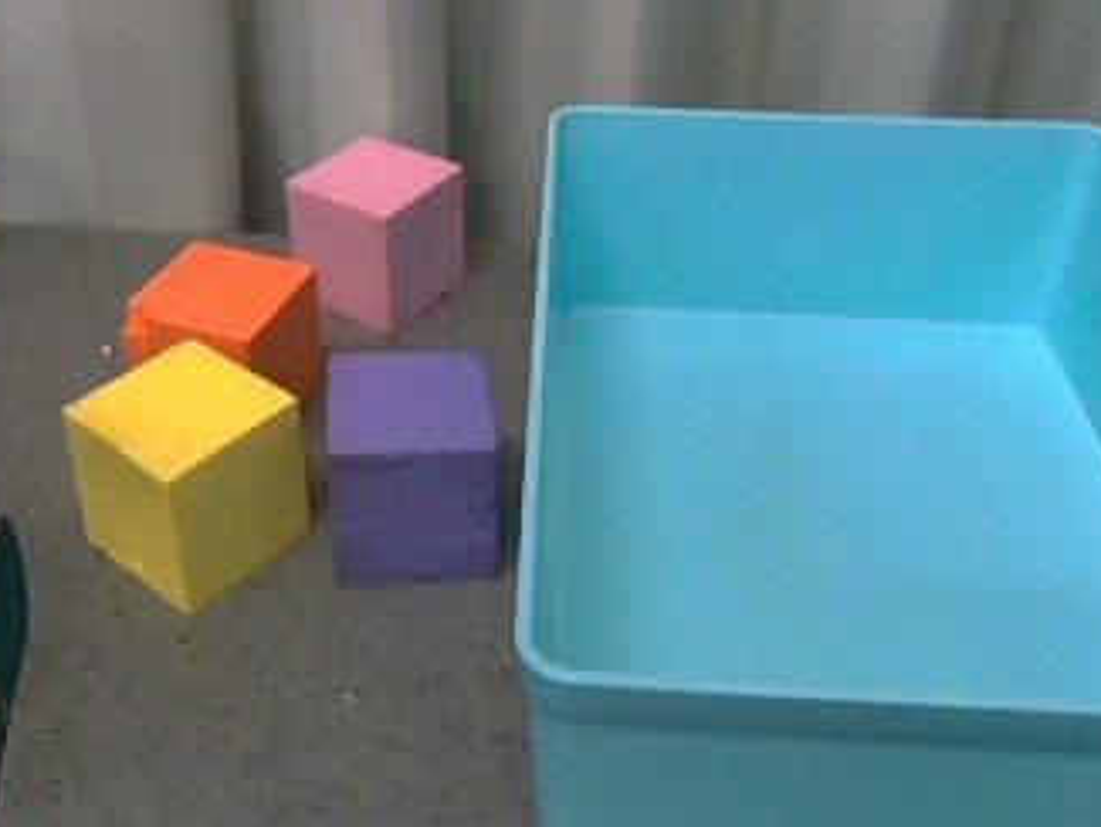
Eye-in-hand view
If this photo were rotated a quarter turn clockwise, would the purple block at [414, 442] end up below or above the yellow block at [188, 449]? below
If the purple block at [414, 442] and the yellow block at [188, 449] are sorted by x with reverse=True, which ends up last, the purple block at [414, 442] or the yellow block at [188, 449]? the yellow block
